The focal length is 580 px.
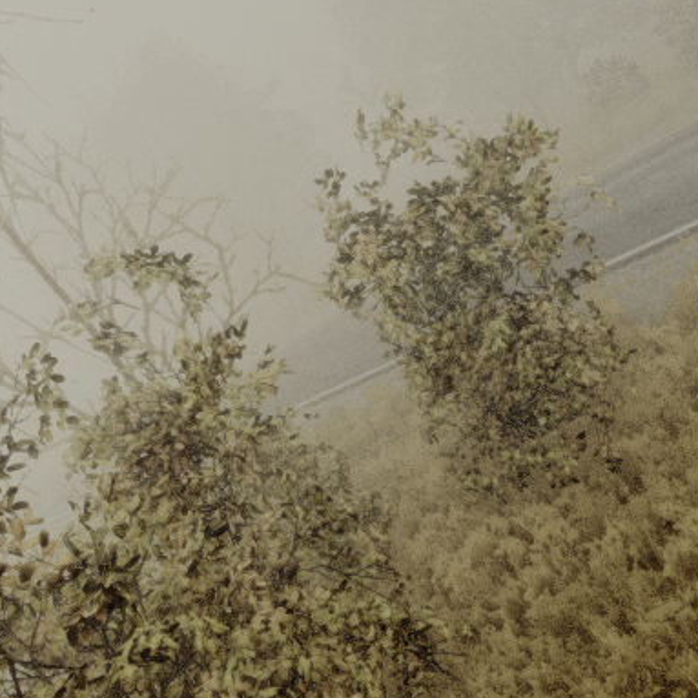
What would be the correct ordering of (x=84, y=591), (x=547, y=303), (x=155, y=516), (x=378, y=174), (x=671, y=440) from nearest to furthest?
(x=84, y=591)
(x=155, y=516)
(x=547, y=303)
(x=671, y=440)
(x=378, y=174)

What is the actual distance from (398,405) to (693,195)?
25.7ft

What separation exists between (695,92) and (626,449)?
17.2m

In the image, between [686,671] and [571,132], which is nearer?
[686,671]

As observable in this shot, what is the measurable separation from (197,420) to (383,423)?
7816 millimetres

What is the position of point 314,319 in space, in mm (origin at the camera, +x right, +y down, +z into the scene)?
(-1608, -1272, 24806)

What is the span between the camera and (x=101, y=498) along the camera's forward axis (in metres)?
4.18

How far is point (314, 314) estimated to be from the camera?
86.5ft

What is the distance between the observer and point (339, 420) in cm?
1418

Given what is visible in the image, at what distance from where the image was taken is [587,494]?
772 centimetres

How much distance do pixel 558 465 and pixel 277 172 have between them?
33.4 m

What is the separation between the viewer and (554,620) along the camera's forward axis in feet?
21.9

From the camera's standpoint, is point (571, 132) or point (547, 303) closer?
point (547, 303)

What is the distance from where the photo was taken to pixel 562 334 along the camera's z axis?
7716mm

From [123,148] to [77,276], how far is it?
1410 cm

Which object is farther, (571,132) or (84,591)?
(571,132)

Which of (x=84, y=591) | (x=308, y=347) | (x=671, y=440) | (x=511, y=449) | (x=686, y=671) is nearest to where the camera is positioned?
(x=84, y=591)

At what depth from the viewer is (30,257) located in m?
8.30

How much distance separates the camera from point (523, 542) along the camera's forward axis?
25.8 ft

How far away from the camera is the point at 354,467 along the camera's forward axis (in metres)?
12.1

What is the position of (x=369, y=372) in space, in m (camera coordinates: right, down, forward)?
(0.44, 0.61, 15.83)

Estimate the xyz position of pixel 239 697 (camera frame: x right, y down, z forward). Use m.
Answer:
(-0.84, 2.57, 4.35)
